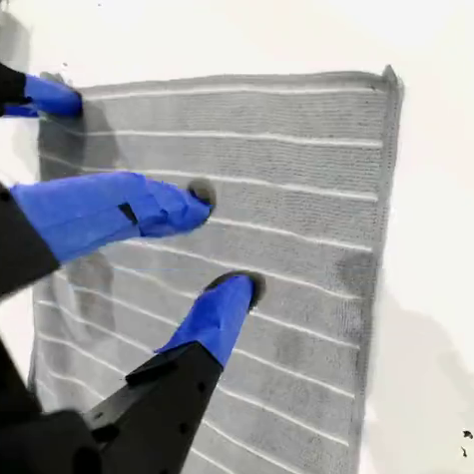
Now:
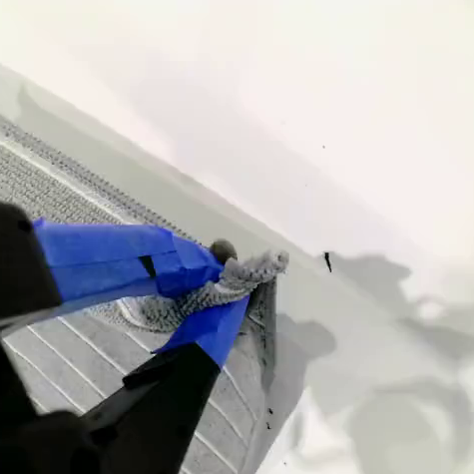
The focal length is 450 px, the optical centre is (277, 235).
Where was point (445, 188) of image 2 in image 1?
out of view
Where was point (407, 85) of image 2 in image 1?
out of view
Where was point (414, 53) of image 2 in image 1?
out of view
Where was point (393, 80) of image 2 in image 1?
out of view
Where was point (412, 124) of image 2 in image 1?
out of view
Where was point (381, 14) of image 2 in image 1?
out of view
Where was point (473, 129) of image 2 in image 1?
out of view
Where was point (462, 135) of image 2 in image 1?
out of view
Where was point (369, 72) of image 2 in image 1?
out of view
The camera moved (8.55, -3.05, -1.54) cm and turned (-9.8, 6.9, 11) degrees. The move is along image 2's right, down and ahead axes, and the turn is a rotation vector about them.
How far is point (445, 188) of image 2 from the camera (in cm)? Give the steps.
In image 1: out of view, so can't triangulate
Estimated depth ≈ 16.1 cm
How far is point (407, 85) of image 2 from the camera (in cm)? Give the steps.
In image 1: out of view, so can't triangulate
Estimated depth ≈ 15.4 cm
